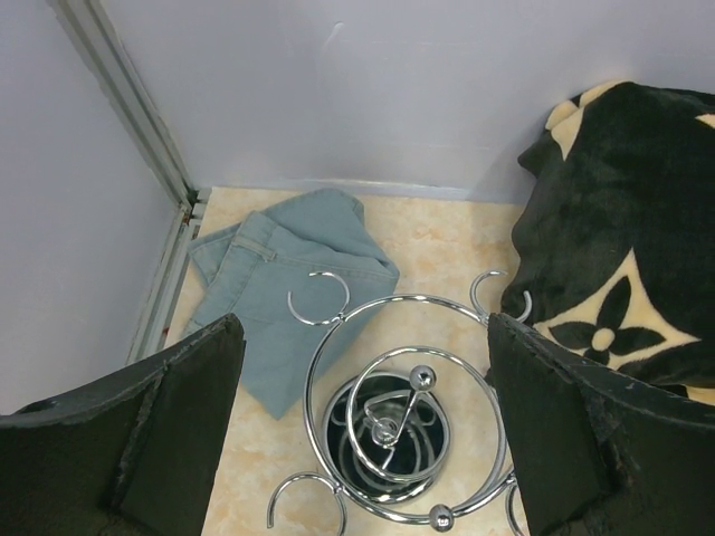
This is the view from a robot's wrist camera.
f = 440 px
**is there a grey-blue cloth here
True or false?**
true

